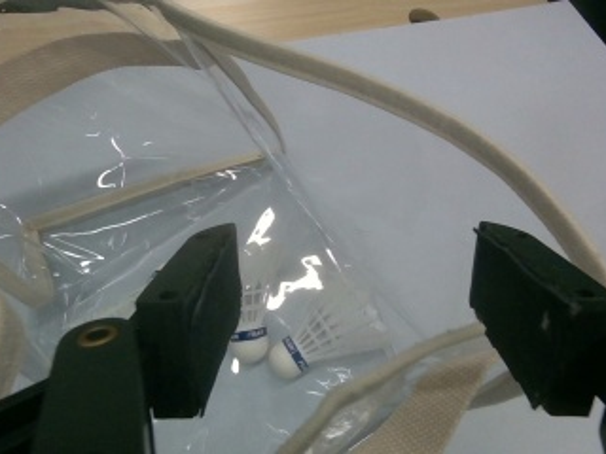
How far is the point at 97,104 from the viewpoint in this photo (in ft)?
1.145

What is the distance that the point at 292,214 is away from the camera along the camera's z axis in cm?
34.8

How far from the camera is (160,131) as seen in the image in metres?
0.352

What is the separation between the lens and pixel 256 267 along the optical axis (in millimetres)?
324

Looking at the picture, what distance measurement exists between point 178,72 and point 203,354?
0.356 metres

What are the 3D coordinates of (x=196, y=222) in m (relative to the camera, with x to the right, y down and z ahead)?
(-0.084, -0.004, 0.327)

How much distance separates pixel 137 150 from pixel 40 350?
0.163 meters

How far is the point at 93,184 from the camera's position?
0.320m

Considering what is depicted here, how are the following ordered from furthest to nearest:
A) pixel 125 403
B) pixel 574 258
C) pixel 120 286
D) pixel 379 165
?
pixel 379 165 > pixel 120 286 > pixel 574 258 > pixel 125 403

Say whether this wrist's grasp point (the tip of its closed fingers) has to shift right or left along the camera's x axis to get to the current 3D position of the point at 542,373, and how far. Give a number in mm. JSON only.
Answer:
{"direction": "right", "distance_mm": 30}

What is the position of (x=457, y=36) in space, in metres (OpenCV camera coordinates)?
(0.189, -0.233, 0.495)

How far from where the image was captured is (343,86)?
164 millimetres

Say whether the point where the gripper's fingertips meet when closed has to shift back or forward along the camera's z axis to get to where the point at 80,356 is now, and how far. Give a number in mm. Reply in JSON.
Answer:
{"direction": "back", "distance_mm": 49}

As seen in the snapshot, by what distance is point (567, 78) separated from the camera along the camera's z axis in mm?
513

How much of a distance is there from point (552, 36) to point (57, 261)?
63.4 cm

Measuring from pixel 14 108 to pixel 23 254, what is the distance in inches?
3.92

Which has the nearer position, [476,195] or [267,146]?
[267,146]

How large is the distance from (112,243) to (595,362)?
30.5 cm

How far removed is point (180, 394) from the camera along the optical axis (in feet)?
0.241

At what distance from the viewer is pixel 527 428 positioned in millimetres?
316

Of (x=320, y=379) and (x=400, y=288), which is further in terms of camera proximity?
(x=400, y=288)

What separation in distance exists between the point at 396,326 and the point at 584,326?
271 millimetres

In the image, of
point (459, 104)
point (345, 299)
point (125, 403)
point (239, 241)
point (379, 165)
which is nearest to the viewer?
point (125, 403)

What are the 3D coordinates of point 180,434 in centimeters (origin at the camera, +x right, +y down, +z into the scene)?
(-8.0, 13.6, 27.1)

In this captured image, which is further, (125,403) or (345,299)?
(345,299)

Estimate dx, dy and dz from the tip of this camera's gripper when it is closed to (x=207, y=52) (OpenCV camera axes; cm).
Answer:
(-6.0, -9.4, 9.0)

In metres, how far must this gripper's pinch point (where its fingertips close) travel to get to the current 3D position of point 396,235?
0.259
